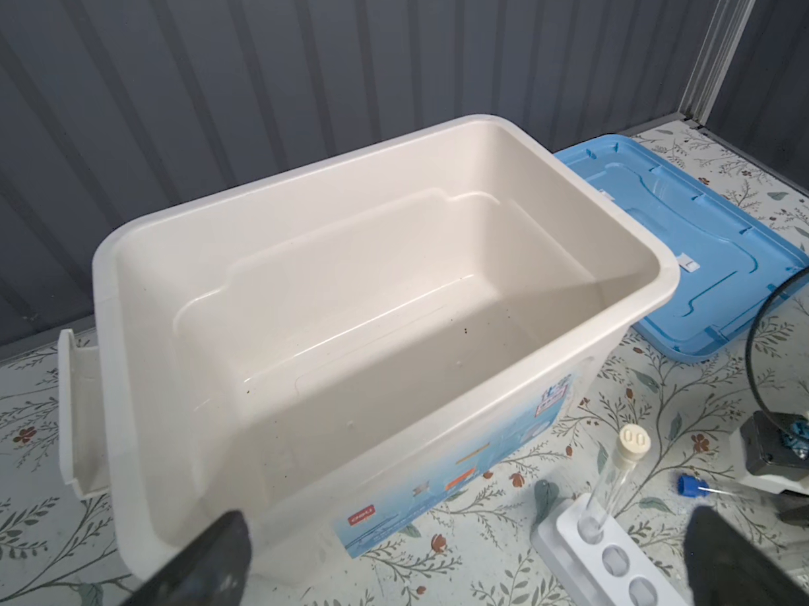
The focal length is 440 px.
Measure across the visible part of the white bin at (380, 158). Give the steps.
Real size ≈ 34.5 cm
Opposite edges: (79, 496), (579, 176)
Size in pixels = √((579 − 79)² + (496 − 176)²) = 594 px
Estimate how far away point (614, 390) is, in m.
0.424
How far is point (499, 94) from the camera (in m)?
0.593
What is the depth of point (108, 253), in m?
0.283
